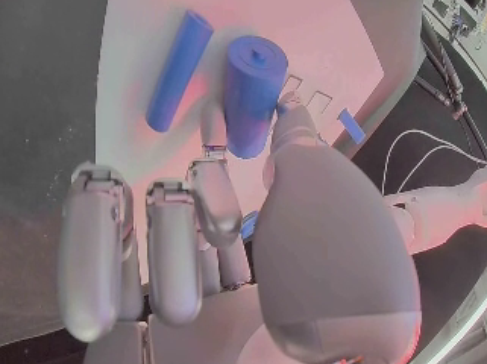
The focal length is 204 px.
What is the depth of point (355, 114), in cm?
34.0
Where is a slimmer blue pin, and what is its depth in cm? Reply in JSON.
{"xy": [181, 73], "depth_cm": 8.6}
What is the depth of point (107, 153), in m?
0.103
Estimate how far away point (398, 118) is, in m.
0.633
